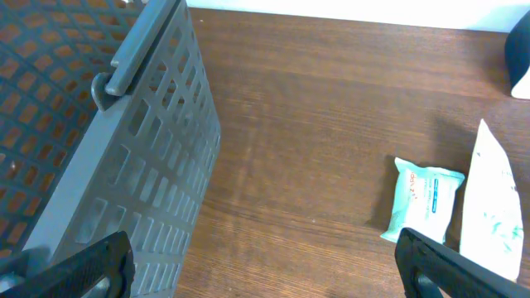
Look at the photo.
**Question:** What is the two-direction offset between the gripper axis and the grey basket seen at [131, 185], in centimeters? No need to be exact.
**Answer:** Move the gripper 10 cm to the left and 4 cm down.

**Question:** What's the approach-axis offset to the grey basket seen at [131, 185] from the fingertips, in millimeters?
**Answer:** 92 mm or so.

